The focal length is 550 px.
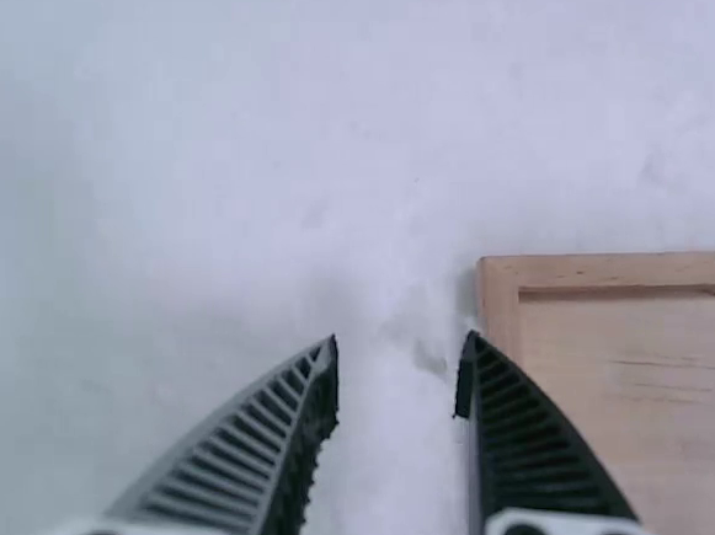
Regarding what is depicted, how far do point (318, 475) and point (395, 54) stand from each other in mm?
131

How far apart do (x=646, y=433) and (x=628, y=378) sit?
0.015 metres

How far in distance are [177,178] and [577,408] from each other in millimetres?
134

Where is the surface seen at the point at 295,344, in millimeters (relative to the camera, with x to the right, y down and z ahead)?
(-17, 22, 158)

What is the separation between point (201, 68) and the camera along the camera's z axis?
18.3cm

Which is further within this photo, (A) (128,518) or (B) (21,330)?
(B) (21,330)

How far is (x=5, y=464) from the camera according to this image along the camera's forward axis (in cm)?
15.4

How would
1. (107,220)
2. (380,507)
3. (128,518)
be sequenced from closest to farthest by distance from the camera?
1. (128,518)
2. (380,507)
3. (107,220)

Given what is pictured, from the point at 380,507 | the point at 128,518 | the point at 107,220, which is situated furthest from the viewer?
the point at 107,220

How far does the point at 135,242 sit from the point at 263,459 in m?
0.101

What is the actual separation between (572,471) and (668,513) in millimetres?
77

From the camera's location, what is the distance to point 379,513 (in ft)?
0.480

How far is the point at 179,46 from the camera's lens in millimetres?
185

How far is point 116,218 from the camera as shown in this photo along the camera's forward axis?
0.171 meters

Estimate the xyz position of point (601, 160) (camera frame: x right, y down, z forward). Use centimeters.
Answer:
(7.5, -3.3, 16.9)

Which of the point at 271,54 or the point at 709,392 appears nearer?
the point at 709,392

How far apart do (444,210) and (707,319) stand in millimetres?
80

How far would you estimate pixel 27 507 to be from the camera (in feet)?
0.495

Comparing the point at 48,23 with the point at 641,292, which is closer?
the point at 641,292

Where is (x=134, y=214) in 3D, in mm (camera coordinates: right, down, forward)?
(-68, -16, 171)

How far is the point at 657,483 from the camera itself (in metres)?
0.144

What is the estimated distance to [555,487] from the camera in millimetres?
86

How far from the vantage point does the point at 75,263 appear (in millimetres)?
168
